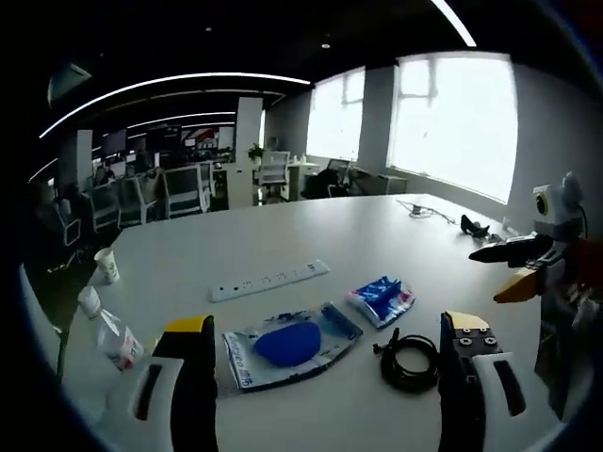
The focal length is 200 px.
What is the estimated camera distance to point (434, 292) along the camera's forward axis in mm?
426

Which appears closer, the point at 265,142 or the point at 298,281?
the point at 298,281

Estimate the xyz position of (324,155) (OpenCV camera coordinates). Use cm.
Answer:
(7.2, -150.6, 373.1)

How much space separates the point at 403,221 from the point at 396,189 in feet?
4.941

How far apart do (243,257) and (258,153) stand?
121.72 inches

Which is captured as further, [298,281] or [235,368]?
[298,281]

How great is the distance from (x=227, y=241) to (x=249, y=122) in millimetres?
5201

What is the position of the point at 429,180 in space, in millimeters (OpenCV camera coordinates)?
(1272, -615, 2054)

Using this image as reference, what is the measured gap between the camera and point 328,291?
0.422 m

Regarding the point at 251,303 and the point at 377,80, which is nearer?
the point at 251,303

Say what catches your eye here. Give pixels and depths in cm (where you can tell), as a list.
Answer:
- paper cup (106, 265)
- black cable coil (408, 363)
- white power strip (268, 280): 43.9 cm
- white table (311, 231): 70.9 cm
- plastic bottle (111, 330)
- crinkled blue packet (380, 298): 37.2 cm

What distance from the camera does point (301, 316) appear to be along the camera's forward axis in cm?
33.9

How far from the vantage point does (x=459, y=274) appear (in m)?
0.500

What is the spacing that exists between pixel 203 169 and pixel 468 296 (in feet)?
8.348

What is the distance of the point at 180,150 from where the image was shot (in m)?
2.282

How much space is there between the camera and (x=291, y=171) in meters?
3.289

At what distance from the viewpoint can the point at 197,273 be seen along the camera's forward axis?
0.423 metres

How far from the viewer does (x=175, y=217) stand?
175.8 cm
